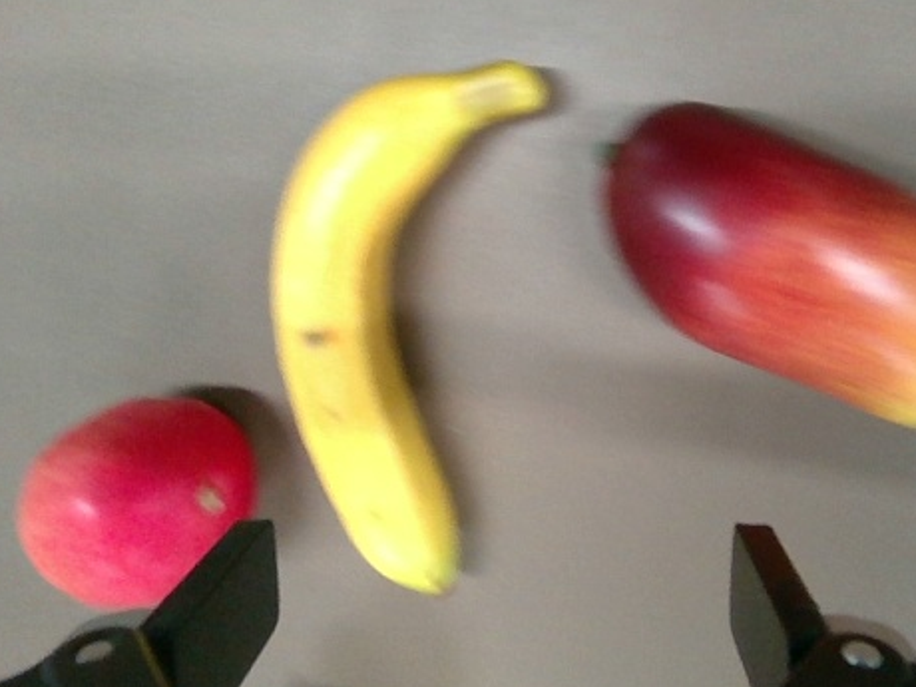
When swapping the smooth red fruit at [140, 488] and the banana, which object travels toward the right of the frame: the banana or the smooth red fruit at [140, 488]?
the smooth red fruit
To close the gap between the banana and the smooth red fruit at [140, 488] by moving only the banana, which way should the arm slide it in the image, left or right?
left
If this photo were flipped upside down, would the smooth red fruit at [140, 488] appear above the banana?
yes
